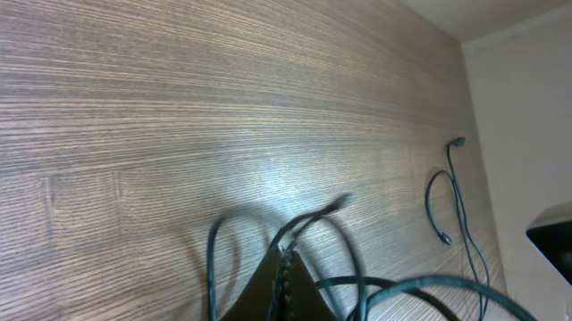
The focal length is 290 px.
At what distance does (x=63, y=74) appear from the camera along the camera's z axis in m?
0.181

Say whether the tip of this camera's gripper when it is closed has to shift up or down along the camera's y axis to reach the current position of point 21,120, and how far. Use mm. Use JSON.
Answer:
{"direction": "up", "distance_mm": 57}

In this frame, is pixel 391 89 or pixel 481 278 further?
pixel 481 278

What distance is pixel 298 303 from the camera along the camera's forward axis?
6.0 centimetres

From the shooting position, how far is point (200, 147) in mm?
237

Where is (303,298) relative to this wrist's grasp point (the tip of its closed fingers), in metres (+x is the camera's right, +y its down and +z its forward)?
(0.005, -0.004, -0.033)

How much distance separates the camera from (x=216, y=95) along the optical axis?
10.01 inches

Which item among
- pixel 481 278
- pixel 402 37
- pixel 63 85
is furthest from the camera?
pixel 481 278

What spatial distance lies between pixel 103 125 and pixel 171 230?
0.086 meters

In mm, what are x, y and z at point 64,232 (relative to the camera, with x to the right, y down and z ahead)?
(-132, 42, 170)

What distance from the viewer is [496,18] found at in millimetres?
714

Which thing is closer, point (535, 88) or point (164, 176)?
point (164, 176)

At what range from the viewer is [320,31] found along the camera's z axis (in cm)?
37.1

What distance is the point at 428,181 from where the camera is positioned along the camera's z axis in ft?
1.737

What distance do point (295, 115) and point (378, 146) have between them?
169mm

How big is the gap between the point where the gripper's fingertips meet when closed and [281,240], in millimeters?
189

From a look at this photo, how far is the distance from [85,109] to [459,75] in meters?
0.851

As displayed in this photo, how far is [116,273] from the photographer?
0.185 m

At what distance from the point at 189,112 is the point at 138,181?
6.8cm

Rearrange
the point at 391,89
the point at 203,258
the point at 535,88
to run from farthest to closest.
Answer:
the point at 535,88, the point at 391,89, the point at 203,258

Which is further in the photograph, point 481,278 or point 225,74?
point 481,278

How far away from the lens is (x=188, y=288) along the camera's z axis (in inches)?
8.41

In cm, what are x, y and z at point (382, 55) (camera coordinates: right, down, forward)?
(15.8, -17.5, 47.8)

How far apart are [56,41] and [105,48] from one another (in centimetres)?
2.6

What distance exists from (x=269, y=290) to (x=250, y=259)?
19.8cm

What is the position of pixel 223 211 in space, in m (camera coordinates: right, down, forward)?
(-0.053, 0.042, 0.243)

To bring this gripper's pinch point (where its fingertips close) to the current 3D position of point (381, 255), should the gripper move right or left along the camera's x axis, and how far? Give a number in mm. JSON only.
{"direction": "right", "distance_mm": 129}
